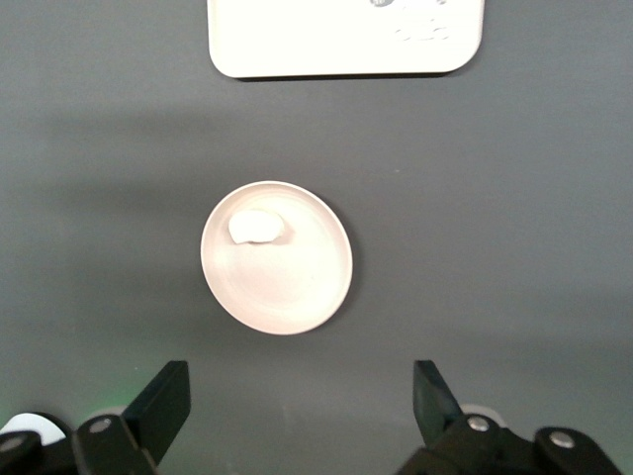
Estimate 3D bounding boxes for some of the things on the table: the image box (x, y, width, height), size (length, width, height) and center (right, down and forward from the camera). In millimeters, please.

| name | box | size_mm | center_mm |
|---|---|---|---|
| white round plate | [201, 181, 151, 153] | [191, 190, 19] | [-52, 28, 492] |

